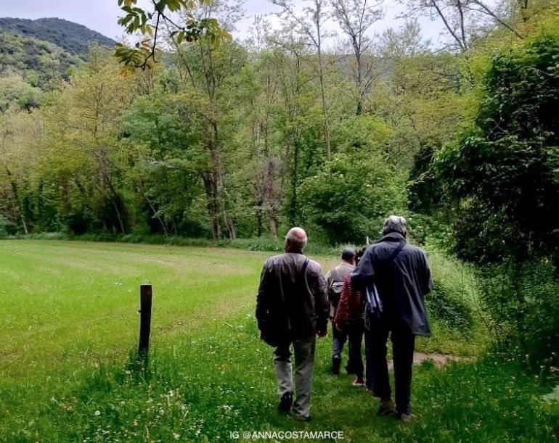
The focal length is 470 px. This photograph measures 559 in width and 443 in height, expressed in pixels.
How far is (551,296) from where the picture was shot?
6.82m

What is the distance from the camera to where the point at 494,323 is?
7.36 metres

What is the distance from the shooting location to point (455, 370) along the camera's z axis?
6457 millimetres

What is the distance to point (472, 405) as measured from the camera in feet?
16.3

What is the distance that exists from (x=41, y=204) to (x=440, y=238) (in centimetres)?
4972

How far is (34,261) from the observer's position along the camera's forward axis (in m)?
24.5

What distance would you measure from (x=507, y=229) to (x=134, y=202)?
38.9 m

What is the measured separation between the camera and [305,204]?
29.5 meters

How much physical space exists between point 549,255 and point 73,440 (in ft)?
22.0

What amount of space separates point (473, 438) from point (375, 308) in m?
1.47

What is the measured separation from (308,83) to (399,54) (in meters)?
7.58

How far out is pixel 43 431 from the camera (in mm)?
4359

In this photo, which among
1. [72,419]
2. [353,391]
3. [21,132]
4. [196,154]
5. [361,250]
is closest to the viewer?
[72,419]

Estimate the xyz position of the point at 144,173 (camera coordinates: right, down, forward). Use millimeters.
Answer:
(-10524, -3724, 36625)

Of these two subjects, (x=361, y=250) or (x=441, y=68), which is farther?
(x=441, y=68)

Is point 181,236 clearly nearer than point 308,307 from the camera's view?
No

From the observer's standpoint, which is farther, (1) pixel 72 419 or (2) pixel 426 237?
(2) pixel 426 237

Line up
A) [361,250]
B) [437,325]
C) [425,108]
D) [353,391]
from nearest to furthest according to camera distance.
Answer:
[353,391], [361,250], [437,325], [425,108]

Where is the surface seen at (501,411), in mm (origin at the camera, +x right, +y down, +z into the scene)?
(2227, 1909, 4730)

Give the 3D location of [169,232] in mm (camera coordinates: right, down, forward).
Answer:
(-9395, 930, 40250)

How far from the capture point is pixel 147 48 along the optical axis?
475cm

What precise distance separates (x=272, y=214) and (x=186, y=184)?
740 cm

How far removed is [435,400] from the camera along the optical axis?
539 cm
